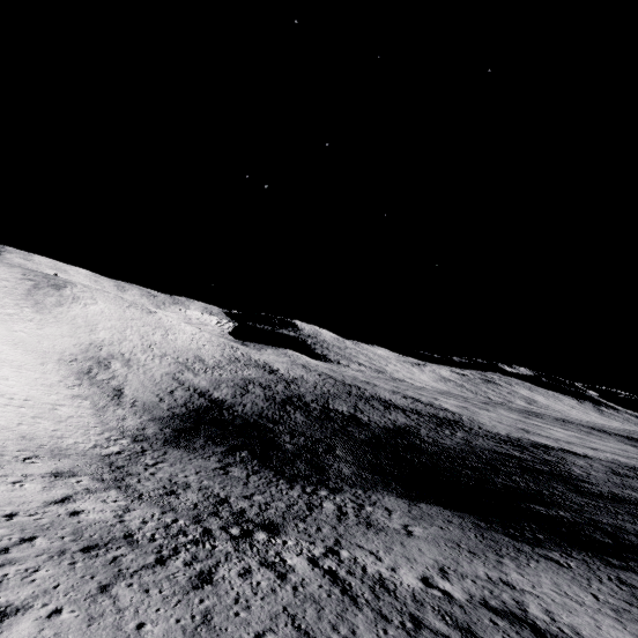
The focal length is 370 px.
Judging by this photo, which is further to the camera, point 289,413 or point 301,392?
point 301,392

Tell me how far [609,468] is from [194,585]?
189 ft

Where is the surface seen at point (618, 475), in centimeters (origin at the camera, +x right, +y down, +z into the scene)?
(3688, 1948, 4484)

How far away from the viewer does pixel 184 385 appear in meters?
64.5

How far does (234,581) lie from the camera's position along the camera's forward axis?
13225 mm

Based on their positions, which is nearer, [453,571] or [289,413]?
[453,571]

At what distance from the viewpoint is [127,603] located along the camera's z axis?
10437 mm

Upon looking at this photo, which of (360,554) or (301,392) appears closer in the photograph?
(360,554)

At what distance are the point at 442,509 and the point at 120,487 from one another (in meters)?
24.4

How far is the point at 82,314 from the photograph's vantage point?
7261 cm

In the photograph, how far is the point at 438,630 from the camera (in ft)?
39.4

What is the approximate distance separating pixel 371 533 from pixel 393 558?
4069 millimetres

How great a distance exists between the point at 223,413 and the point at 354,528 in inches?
1496

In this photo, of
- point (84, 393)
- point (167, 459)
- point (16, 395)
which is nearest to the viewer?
point (167, 459)

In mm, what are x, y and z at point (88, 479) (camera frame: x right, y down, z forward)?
(-15451, 10837, 24382)

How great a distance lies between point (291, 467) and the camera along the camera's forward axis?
37894mm

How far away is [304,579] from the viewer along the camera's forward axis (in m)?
14.5

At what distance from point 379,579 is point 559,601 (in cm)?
794

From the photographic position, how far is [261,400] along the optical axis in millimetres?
65995

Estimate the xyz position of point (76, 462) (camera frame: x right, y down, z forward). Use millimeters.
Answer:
(-18599, 11182, 27995)

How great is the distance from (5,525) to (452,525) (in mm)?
25793

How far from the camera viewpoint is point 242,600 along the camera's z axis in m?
11.9

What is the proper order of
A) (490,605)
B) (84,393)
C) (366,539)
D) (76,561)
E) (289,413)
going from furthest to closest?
(289,413)
(84,393)
(366,539)
(490,605)
(76,561)
